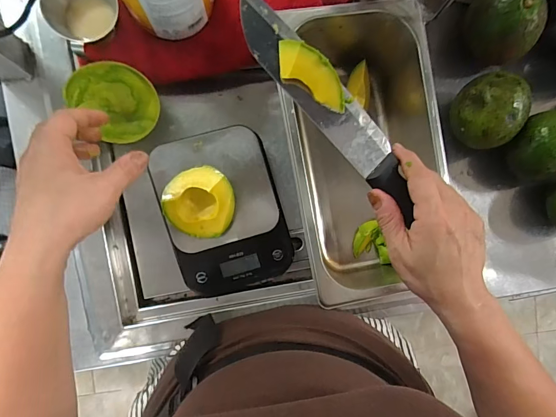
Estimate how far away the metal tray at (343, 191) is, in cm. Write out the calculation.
Edge pixels: (343, 4), (390, 302)
Actual size ≈ 37.2 cm
Size in the image = √((390 - 343)² + (302 - 4)²) = 302 px
Focal length ≈ 360 px
Distance = focal length × actual size / size in the image = 360 × 37.2 / 302 = 44.3 cm
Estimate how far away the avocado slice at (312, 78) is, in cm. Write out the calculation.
Edge pixels: (278, 54), (353, 99)
Actual size ≈ 6.4 cm
Size in the image = √((353 - 278)² + (99 - 54)²) = 87 px
Distance = focal length × actual size / size in the image = 360 × 6.4 / 87 = 26.5 cm
